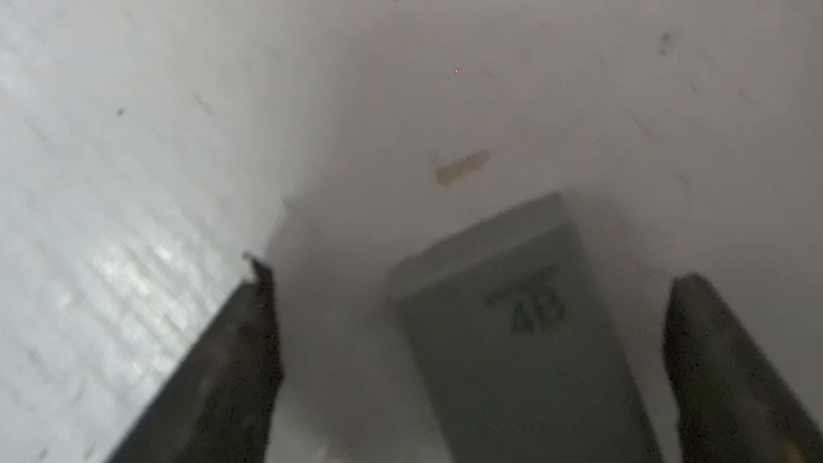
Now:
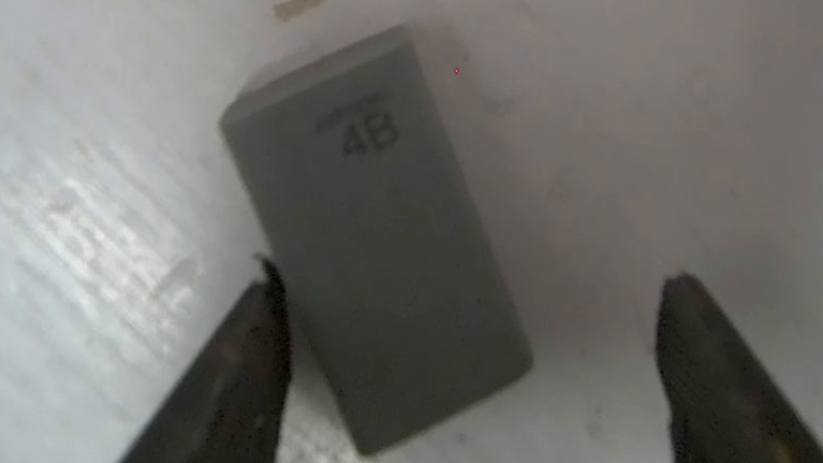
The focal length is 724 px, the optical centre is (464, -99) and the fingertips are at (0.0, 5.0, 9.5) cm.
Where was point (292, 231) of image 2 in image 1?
[462, 412]
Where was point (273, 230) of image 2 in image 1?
[441, 404]
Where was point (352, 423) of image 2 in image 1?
out of view
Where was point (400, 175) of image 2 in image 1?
[566, 354]
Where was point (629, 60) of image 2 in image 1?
[784, 230]
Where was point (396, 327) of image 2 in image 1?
out of view
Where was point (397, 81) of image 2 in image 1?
[562, 258]
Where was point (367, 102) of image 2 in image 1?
[534, 279]
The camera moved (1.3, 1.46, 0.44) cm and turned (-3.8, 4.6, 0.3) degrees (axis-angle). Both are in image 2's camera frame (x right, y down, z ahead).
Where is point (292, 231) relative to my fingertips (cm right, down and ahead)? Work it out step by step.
Same point in image 1: (462, 412)
Lens distortion: small
Corrected for the turn = (462, 412) rotated by (3.8, -4.6, -0.3) degrees = (408, 345)
Shift in x = 408 − 292 = 116 px
Pixels from centre = 408 − 464 = -56 px
Depth = (focal length × move right − pixels from centre × move ahead) / shift = (724 × 1.3 − (-56) × 0.44) / 116 = (941.2 − (-24.64)) / 116 = 965.84 / 116 = 8.3 cm
Right of the camera ≈ -2.0 cm
Down from the camera ≈ 3.6 cm
From the fingertips = (right, down, depth) − fingertips = (-2.0, 3.6, 8.3) − (0.0, 5.0, 9.5) = (-2.0, -1.4, -1.2) cm
Is that point where the fingertips would close? no
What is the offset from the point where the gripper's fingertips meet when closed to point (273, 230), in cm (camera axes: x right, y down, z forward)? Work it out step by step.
Same point in image 1: (441, 404)
Lens distortion: small
Corrected for the turn = (441, 404) rotated by (3.8, -4.6, -0.3) degrees = (387, 339)
Shift in x = 387 − 273 = 114 px
Pixels from centre = 387 − 464 = -77 px
Depth = (focal length × move right − pixels from centre × move ahead) / shift = (724 × 1.3 − (-77) × 0.44) / 114 = (941.2 − (-33.88)) / 114 = 975.08 / 114 = 8.6 cm
Right of the camera ≈ -2.3 cm
Down from the camera ≈ 3.6 cm
From the fingertips = (right, down, depth) − fingertips = (-2.3, 3.6, 8.6) − (0.0, 5.0, 9.5) = (-2.3, -1.4, -0.9) cm
Is that point where the fingertips would close? maybe
